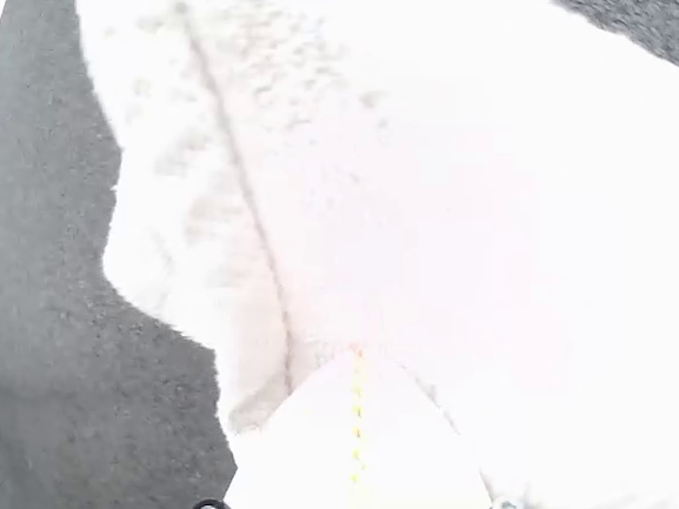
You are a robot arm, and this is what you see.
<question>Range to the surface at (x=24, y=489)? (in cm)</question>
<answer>32.5 cm, roughly.</answer>
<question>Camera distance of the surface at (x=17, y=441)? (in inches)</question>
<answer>Maybe 12.7 in.</answer>
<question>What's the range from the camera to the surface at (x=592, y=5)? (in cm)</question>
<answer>About 11.3 cm.</answer>
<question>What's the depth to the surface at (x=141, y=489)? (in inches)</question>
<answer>It's about 8.9 in away.</answer>
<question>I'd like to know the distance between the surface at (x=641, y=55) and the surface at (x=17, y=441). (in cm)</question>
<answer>Close to 36.1 cm.</answer>
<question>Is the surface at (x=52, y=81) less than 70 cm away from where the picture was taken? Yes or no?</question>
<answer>yes</answer>
